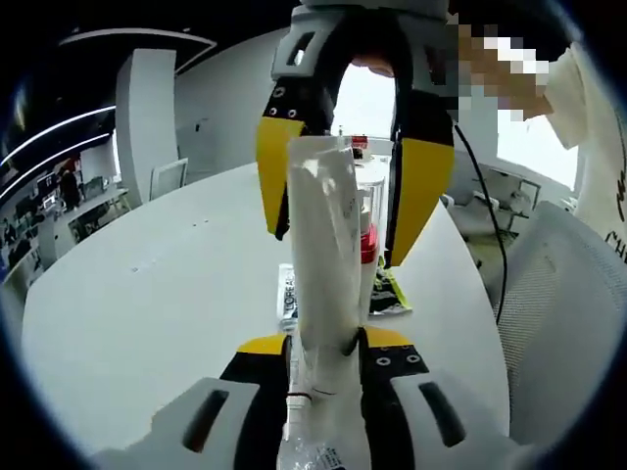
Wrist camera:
depth reading for the spot at (285, 306)	0.232 m
the spot at (210, 317) observed depth	0.214 m
the spot at (469, 204) distance from the spot at (439, 323)	1.795 m
